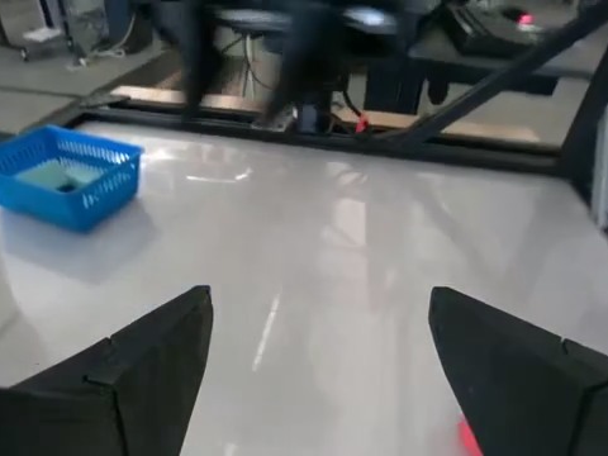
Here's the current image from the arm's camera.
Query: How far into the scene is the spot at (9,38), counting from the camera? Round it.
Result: Depth: 135 inches.
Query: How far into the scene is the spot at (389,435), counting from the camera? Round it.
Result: Depth: 11 inches.
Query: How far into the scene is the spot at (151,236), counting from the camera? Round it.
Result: Depth: 17 inches.
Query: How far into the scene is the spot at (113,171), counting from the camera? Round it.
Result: Depth: 17 inches.
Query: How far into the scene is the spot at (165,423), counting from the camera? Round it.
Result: Depth: 3 inches.
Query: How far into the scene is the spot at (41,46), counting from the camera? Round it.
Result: Depth: 137 inches.
